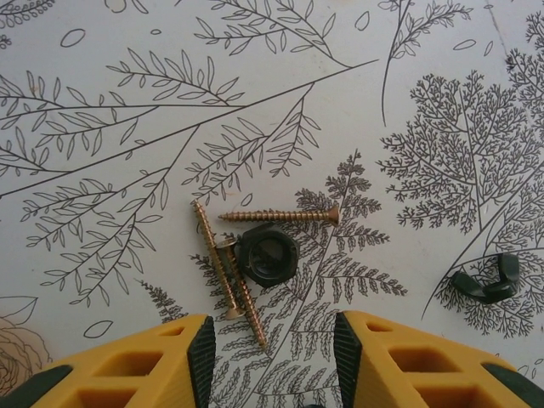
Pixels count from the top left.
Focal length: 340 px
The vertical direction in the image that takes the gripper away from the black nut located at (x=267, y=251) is down.
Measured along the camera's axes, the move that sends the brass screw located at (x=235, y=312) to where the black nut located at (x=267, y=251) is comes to 1.0 centimetres to the right, 2.0 centimetres up and 0.1 centimetres back.
